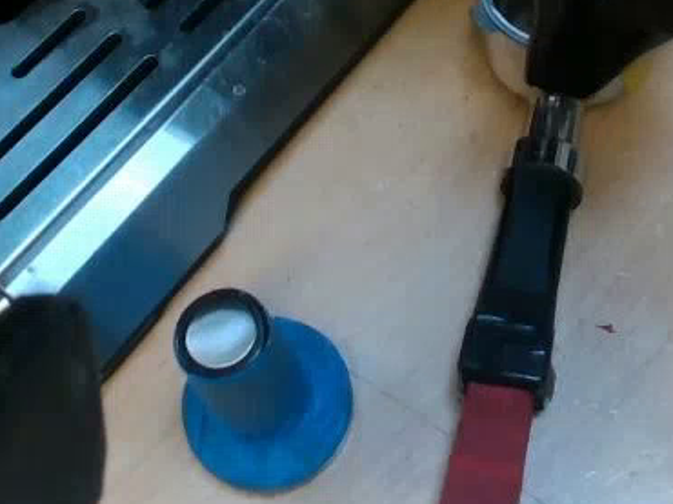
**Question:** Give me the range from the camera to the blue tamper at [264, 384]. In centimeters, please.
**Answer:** 28.6 centimeters

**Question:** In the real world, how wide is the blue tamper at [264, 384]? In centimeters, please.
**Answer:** 4.9 centimeters

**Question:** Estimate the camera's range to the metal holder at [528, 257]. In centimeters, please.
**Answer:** 33.0 centimeters

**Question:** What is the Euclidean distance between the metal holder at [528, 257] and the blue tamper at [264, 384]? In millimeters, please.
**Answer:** 90 millimeters

